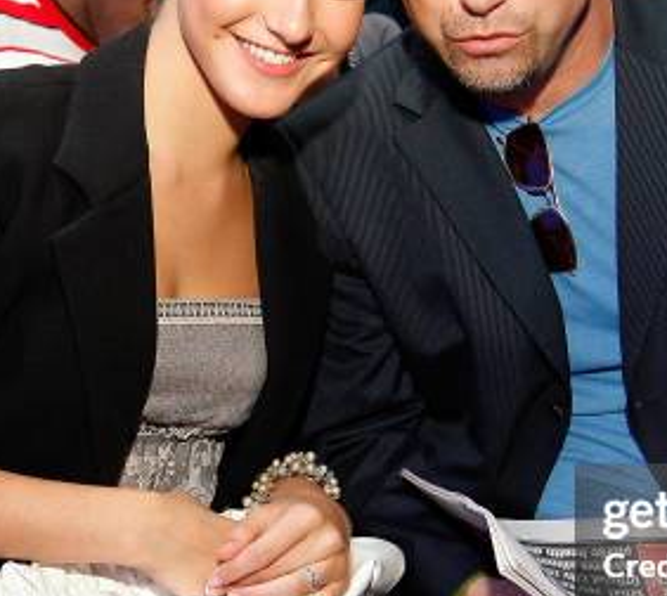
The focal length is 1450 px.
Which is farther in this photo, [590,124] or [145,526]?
[590,124]

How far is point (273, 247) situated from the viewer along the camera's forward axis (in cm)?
183

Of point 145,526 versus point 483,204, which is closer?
point 145,526

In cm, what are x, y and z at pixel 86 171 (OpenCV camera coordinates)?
(-28, -14, 166)

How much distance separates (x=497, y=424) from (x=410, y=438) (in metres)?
0.16

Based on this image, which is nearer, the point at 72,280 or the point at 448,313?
the point at 72,280

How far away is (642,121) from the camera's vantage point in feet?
6.28

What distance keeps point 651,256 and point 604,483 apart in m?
0.30

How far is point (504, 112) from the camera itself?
200cm

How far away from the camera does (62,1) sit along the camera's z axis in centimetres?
265

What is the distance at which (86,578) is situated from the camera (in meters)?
1.62

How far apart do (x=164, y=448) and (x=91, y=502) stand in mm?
199

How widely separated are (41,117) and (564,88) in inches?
28.2

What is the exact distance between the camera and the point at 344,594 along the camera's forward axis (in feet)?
5.40

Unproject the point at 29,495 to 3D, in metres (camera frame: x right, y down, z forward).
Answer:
(-0.32, 0.21, 1.56)

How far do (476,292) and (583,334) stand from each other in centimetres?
16

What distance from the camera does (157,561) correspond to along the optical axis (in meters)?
1.56

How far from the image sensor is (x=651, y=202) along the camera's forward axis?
188 cm

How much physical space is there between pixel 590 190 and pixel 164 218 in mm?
579

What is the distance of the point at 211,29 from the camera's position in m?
1.69

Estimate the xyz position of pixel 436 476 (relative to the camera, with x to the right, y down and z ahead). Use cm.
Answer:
(14, 24, 198)
